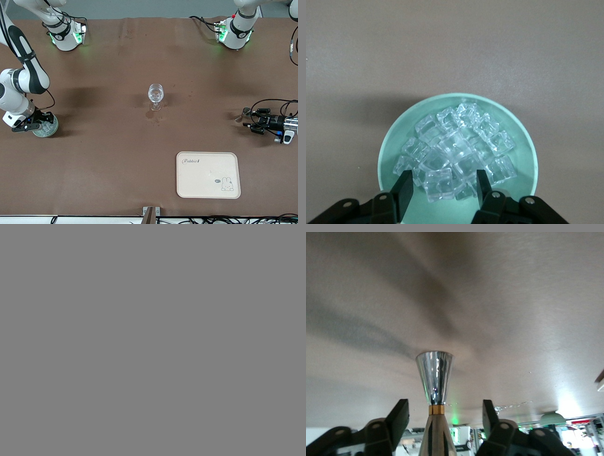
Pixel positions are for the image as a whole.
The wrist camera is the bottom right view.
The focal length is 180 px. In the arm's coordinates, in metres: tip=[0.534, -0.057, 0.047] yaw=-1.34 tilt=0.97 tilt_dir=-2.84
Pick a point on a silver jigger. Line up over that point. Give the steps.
Silver jigger: pixel (436, 374)
Going straight down, the gripper lands at: (445, 414)
Offset right in the picture ≈ -0.005 m
Offset up in the picture ≈ 0.015 m
Picture right, in the arm's axes = (cos(yaw), sin(yaw)) = (cos(-1.34), sin(-1.34)) = (0.229, -0.973)
Picture up, in the arm's axes = (-sin(yaw), cos(yaw)) = (0.973, 0.229)
Move = offset right × picture right + offset up × picture up = -0.005 × (0.229, -0.973) + 0.015 × (0.973, 0.229) = (0.013, 0.008) m
New position = tip + move = (0.534, -0.057) + (0.013, 0.008) = (0.547, -0.049) m
Distance to move = √(0.013² + 0.008²) = 0.015 m
Lined up before the move (within 0.02 m)? 0.015 < 0.02, so yes
